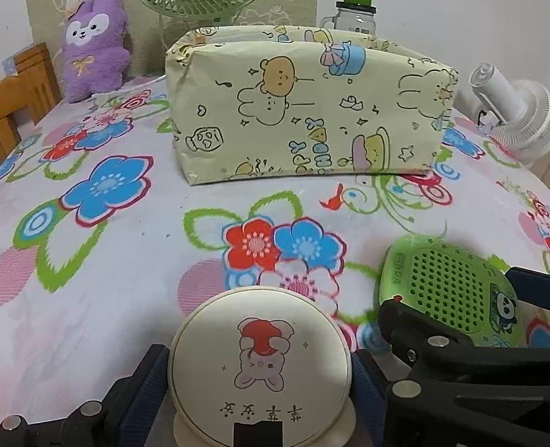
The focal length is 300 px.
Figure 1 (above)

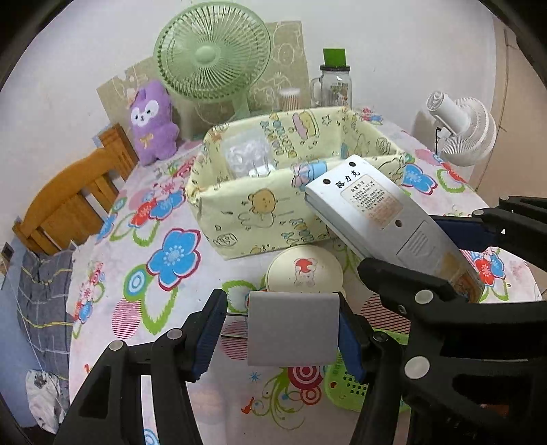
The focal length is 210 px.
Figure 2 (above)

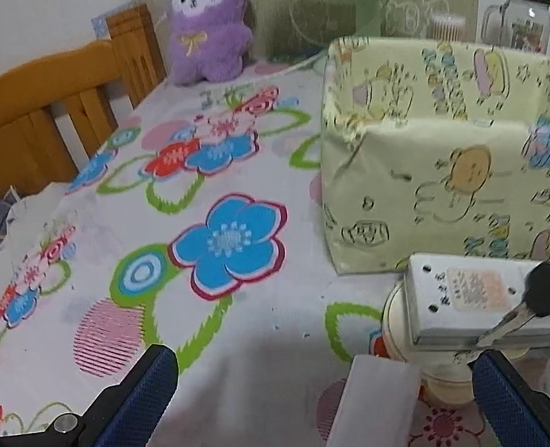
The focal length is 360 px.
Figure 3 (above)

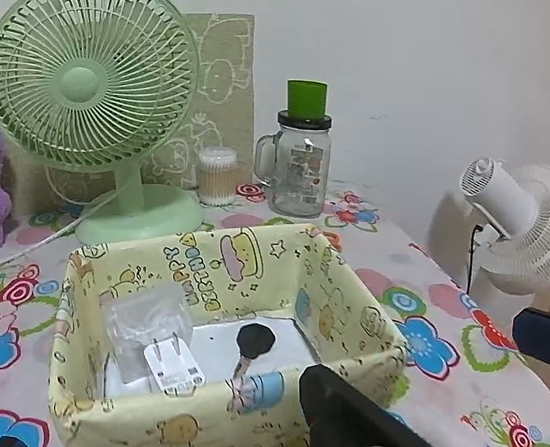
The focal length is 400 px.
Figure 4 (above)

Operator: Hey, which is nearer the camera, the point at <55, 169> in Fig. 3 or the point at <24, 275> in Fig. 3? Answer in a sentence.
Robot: In the depth comparison of the point at <55, 169> in Fig. 3 and the point at <24, 275> in Fig. 3, the closer one is the point at <24, 275> in Fig. 3.
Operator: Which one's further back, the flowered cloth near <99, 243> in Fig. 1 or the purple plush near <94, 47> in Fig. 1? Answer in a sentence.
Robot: Between the purple plush near <94, 47> in Fig. 1 and the flowered cloth near <99, 243> in Fig. 1, the one that lies farther from the camera is the purple plush.
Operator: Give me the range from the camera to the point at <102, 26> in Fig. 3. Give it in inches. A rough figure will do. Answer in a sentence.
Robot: The point at <102, 26> in Fig. 3 lies at roughly 21 in from the camera.
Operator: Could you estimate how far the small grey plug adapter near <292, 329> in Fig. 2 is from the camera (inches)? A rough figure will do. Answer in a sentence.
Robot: The estimated depth of the small grey plug adapter near <292, 329> in Fig. 2 from the camera is 4 in.
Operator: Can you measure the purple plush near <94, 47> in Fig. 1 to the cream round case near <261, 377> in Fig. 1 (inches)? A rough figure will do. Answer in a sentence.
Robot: The vector from the purple plush near <94, 47> in Fig. 1 to the cream round case near <261, 377> in Fig. 1 has a length of 22 in.
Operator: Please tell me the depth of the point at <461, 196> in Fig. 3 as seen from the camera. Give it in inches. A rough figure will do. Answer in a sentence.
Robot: The range from the camera to the point at <461, 196> in Fig. 3 is 6 in.
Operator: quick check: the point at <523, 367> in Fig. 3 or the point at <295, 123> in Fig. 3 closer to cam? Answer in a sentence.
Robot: Between the point at <523, 367> in Fig. 3 and the point at <295, 123> in Fig. 3, the one that comes first in depth is the point at <523, 367> in Fig. 3.
